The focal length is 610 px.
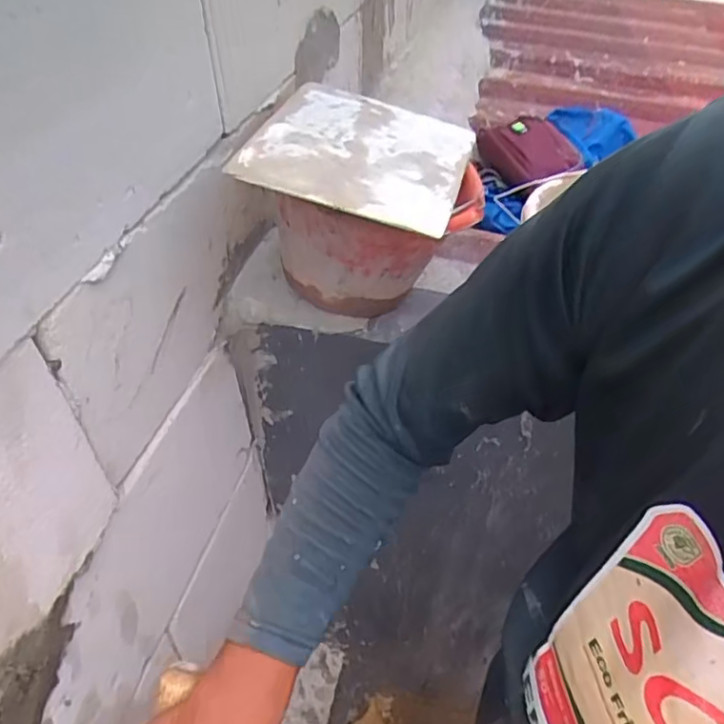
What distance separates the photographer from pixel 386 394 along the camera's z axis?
0.420 m

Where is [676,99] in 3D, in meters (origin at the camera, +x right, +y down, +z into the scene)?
(0.762, -0.635, 1.484)

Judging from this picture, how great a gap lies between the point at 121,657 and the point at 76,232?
15.77 inches

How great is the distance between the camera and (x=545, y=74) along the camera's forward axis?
1.489 metres

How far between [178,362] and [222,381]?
111 mm

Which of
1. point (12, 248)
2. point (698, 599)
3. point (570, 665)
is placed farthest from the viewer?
point (12, 248)

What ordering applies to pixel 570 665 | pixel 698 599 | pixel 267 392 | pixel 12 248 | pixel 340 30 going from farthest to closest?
pixel 340 30 > pixel 267 392 > pixel 12 248 > pixel 570 665 > pixel 698 599

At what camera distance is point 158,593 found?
62.7cm

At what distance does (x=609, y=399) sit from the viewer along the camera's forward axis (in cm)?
28.6

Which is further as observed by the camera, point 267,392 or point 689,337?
point 267,392

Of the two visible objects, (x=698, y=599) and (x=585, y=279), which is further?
(x=585, y=279)

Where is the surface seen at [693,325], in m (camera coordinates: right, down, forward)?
(0.130, -0.014, 0.240)

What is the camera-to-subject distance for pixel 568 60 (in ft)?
4.999

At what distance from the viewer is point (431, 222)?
492mm

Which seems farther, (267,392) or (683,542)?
(267,392)

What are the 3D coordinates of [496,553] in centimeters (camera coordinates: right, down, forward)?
(20.3, 28.9, 92.4)

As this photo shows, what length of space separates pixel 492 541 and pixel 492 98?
0.984 metres

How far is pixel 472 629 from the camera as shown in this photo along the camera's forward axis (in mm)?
1098

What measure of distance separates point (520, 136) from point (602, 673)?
80.7 cm

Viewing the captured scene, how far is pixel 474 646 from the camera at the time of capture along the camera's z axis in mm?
1135

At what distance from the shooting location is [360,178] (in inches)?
20.87

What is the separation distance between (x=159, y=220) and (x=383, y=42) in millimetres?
831

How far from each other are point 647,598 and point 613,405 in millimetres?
84
